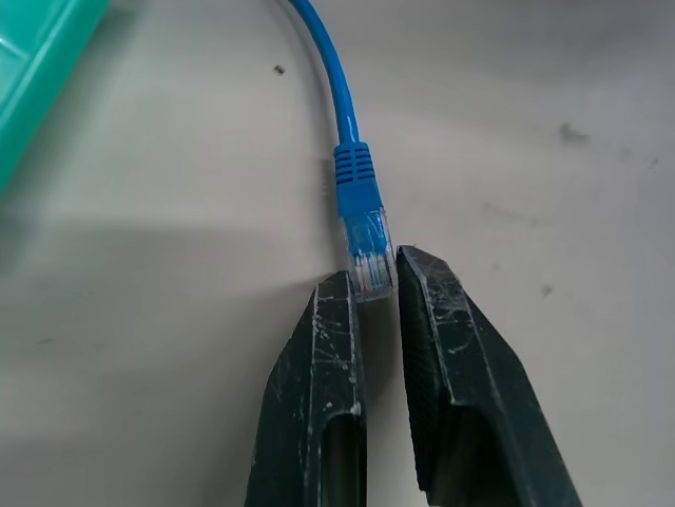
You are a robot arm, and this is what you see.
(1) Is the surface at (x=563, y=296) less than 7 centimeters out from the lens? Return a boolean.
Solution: False
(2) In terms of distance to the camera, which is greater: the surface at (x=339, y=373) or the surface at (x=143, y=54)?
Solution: surface at (x=143, y=54)
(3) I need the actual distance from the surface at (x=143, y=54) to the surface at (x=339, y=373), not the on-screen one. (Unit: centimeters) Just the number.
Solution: 11.2
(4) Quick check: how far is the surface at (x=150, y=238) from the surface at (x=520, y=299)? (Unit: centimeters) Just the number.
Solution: 9.5
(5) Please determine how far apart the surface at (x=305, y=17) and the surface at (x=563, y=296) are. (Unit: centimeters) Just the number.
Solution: 10.8
